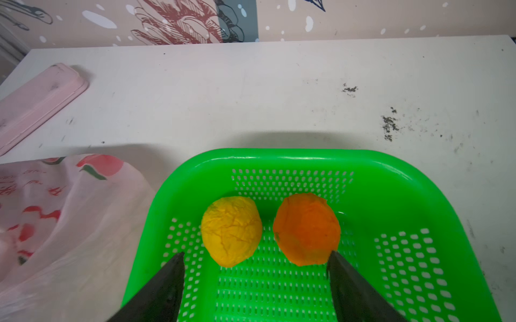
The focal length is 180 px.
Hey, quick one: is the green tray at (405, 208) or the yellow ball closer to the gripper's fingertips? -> the yellow ball
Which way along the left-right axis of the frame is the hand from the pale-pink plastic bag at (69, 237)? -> right
